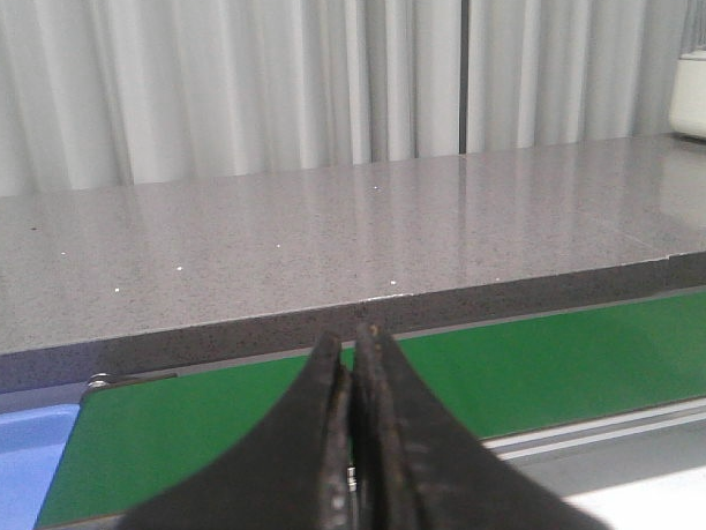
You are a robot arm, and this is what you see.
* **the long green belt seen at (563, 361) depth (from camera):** 48.7 cm
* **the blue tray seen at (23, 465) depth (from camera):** 51.2 cm
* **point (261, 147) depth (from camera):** 113.6 cm
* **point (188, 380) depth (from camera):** 49.6 cm
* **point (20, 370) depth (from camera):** 52.1 cm
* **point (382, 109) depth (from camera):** 117.5 cm
